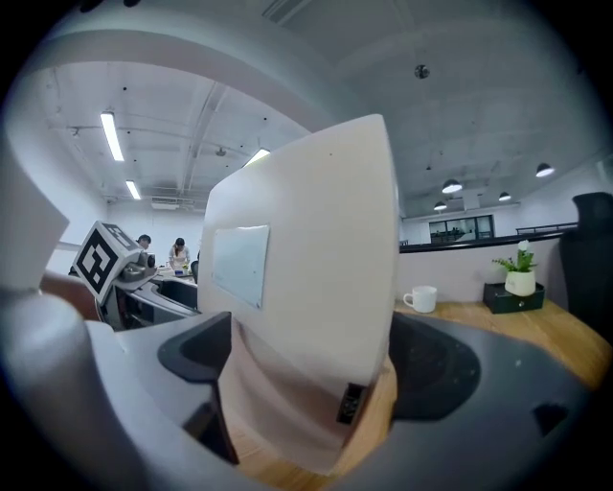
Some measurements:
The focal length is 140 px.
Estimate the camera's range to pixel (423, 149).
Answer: 108.9 in
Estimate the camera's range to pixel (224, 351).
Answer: 2.6 in
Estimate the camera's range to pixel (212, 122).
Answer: 78.9 in
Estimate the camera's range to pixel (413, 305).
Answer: 19.3 in
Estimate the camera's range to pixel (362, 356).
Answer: 1.8 in
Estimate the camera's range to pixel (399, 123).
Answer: 87.4 in
